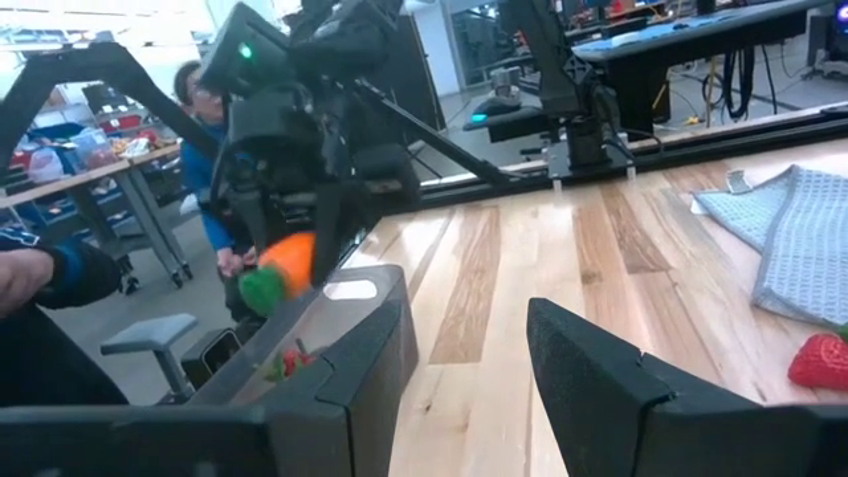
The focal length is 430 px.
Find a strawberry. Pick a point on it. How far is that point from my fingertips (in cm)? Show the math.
Where the fingertips would meet: at (467, 315), depth ≈ 10.9 cm
Strawberry: at (819, 363), depth ≈ 24.3 cm
Ahead = object depth - fingertip depth = 24.3 - 10.9 = 13.4 cm
Right of the fingertips ≈ 21.4 cm
Down from the fingertips ≈ 5.1 cm
Straight-line distance = √(ahead² + right² + down²) = √(13.4² + 21.4² + 5.1²) = 25.8 cm
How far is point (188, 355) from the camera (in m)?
0.38
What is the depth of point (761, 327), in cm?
30.6
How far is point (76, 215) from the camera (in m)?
3.26
